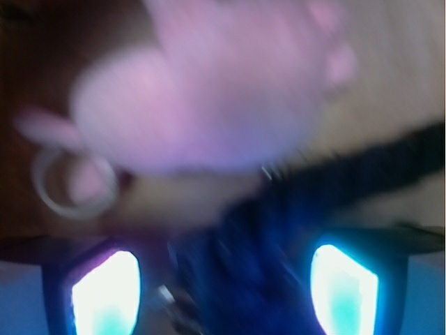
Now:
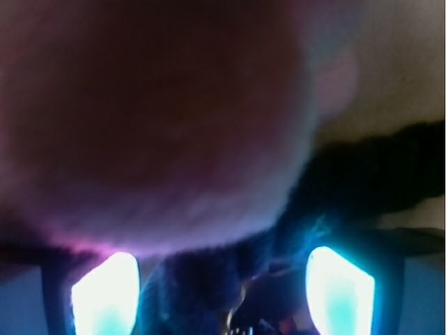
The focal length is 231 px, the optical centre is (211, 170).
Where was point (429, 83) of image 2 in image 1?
[412, 70]
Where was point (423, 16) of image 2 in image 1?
[401, 24]
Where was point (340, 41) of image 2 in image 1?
[344, 39]
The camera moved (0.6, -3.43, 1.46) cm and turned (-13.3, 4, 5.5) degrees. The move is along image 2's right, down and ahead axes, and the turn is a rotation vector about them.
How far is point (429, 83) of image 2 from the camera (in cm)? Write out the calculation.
In image 1: (412, 70)
Lens distortion: too large to triangulate
Depth by eye ~ 4.9 cm
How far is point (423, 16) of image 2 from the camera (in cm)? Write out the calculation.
In image 1: (401, 24)
Lens distortion: too large to triangulate
Depth by eye ~ 4.3 cm
